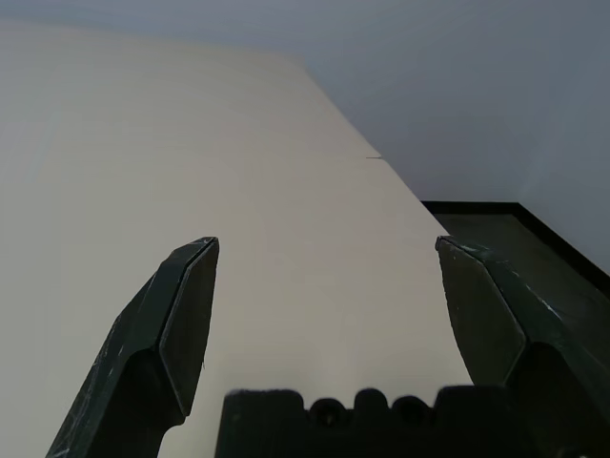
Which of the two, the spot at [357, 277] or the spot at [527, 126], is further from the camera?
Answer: spot at [527, 126]
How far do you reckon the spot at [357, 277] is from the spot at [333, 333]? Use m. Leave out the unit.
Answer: 0.06
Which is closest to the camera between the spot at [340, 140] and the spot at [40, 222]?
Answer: spot at [40, 222]
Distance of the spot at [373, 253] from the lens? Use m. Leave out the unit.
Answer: 0.31
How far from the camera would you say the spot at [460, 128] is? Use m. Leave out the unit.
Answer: 1.28
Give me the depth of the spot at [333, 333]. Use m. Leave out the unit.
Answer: 0.24
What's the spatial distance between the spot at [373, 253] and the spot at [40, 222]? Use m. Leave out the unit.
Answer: 0.26
